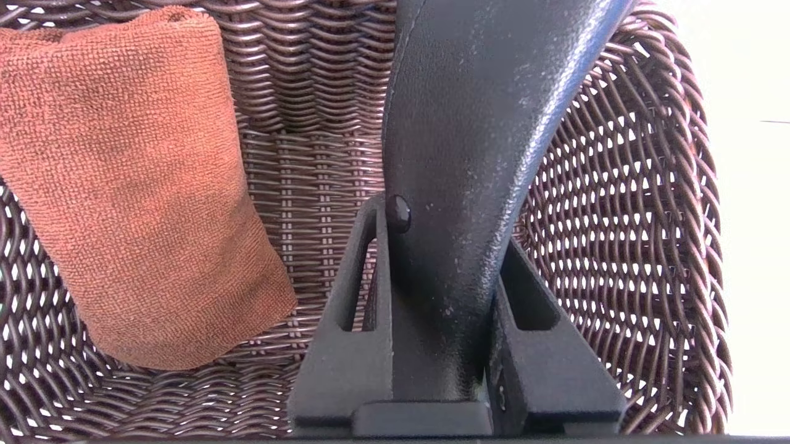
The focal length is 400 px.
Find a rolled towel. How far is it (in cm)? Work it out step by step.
Pixel: (142, 203)
Edge pixels: (89, 29), (185, 368)
Size in the image = sqrt((185 - 89)^2 + (368 - 29)^2) = 352 px
Physical size ≈ 12.3 cm
Distance from the camera = focal length * physical size / size in the image = 400 * 12.3 / 352 = 14.0 cm
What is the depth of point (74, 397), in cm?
16.4
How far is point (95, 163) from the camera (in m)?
0.121
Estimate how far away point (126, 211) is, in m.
0.128
